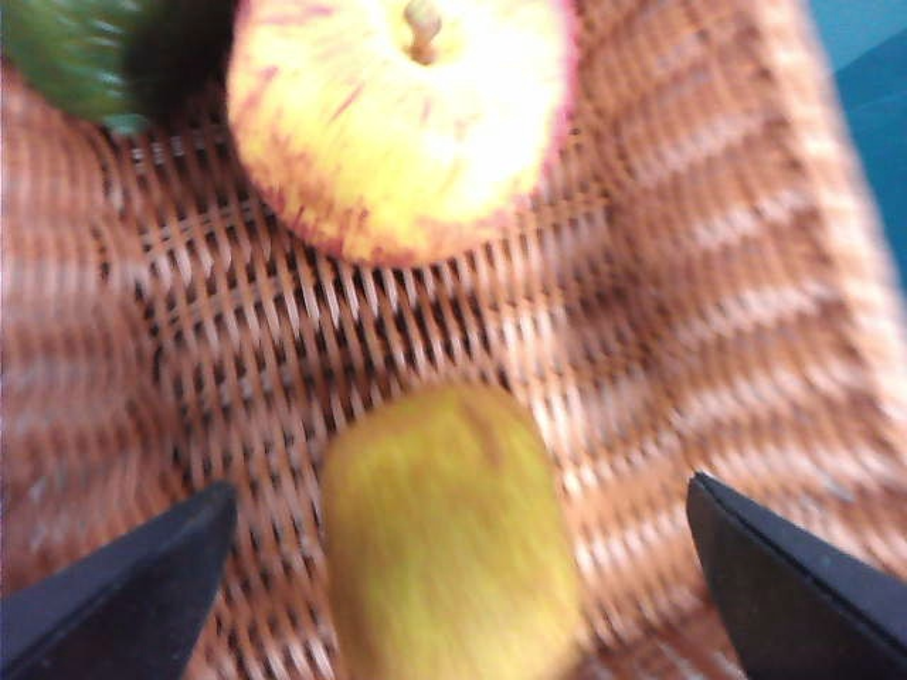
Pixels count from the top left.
how far left or right do the fingers have to go to be in line with the wicker basket seen at (680,284)
Measure in inches. Number only. Use signs: + is right.
=> +2.2
What offset, measured in the gripper's frame, separates the fingertips from the red-yellow apple seen at (404,119), in inches? Number only. Positive means right and up and forward.
=> [-0.4, +2.7, +0.6]
You're looking through the wrist camera. How would you move to aim straight at the yellow-brown fruit seen at (447,544), in inches? Number only. Count right and up as positive.
=> [-0.2, -0.3]
What vertical jog, in the tool frame, puts the fingertips in line with the wicker basket seen at (680,284), in inches? Number only. Positive means up.
=> +1.0
